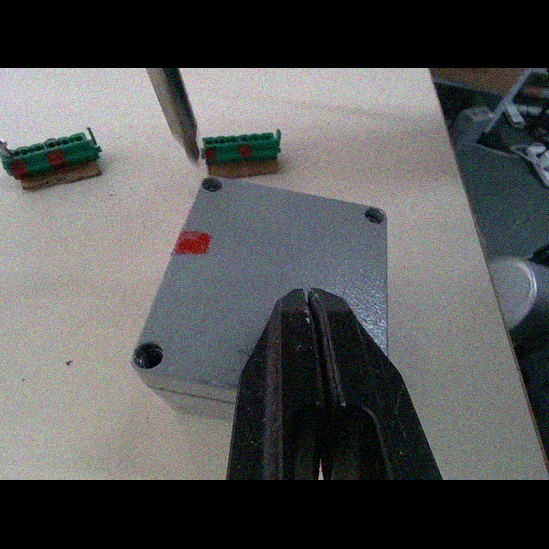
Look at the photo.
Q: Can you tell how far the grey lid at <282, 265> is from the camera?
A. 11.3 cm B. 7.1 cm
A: A.
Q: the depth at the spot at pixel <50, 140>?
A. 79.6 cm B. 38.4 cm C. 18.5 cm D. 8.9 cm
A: C.
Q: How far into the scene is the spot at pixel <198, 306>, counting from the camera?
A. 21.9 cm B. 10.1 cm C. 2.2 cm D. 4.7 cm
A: B.
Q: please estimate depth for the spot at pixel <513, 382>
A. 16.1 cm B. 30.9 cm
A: A.
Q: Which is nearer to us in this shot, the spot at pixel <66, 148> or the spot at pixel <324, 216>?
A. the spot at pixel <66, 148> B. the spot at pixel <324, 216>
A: B.
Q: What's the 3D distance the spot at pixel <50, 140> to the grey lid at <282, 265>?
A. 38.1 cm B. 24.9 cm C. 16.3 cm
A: C.
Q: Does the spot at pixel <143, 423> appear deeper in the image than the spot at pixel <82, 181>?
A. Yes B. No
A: B.
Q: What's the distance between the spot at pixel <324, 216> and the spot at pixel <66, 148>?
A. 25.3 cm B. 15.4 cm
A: B.
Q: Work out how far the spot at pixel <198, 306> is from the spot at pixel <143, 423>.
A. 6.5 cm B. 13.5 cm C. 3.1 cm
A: A.
